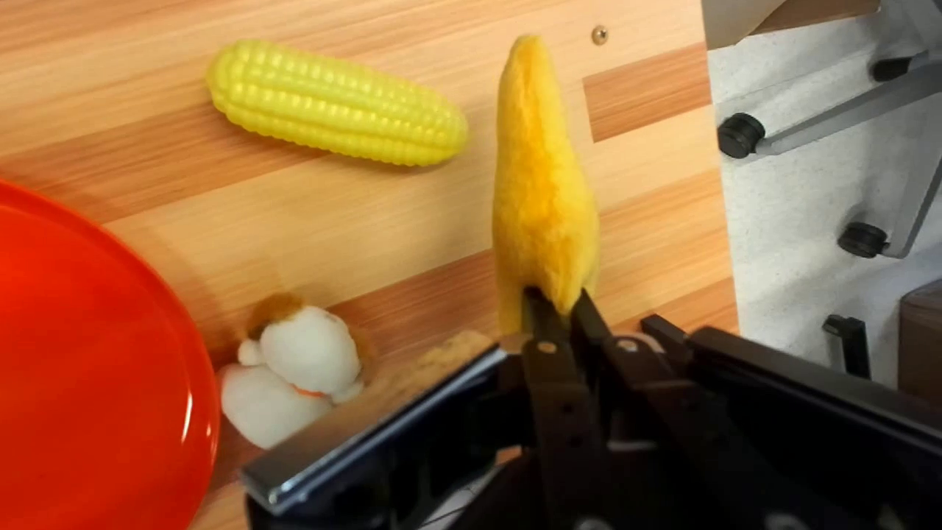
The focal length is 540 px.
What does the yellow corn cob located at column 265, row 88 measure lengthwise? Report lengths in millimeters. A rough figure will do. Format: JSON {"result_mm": 89}
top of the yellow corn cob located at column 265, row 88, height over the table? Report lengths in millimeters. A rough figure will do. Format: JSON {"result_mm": 28}
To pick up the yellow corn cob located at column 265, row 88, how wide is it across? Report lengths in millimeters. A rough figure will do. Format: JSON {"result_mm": 31}
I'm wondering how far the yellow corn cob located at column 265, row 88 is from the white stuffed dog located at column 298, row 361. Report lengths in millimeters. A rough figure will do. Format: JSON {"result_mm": 94}
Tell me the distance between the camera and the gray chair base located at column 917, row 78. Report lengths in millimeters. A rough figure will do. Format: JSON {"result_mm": 838}
